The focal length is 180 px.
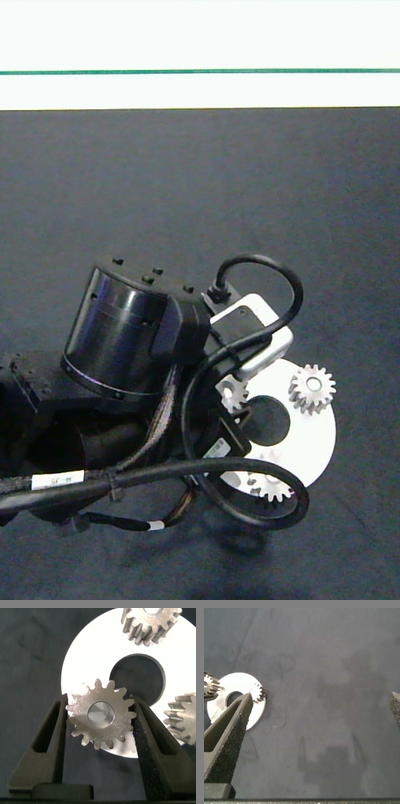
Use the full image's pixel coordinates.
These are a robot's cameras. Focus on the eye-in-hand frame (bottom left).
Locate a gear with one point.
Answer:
(100,714)

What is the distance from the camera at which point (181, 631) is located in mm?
162

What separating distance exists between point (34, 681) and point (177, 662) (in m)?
0.14

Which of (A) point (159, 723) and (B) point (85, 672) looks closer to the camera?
(A) point (159, 723)

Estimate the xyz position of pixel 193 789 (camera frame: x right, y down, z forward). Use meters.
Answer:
(0.034, 0.030, 0.067)

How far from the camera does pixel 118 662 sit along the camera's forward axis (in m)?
0.17

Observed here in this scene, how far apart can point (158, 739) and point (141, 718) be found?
1.4 cm

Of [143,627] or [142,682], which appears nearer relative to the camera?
[143,627]

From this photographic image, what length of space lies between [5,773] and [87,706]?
5.30 inches

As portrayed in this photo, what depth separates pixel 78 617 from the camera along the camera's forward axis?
0.17 metres

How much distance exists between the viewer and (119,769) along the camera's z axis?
177mm

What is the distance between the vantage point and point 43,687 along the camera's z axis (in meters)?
0.17

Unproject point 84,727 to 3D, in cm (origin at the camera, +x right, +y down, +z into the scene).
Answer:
(-0.8, 1.2, 10.2)

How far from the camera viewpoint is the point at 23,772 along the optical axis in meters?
0.07

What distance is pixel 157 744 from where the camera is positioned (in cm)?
9.4

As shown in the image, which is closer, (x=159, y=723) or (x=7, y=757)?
(x=159, y=723)

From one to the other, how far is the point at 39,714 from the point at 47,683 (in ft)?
0.11

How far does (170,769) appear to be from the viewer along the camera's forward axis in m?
0.07
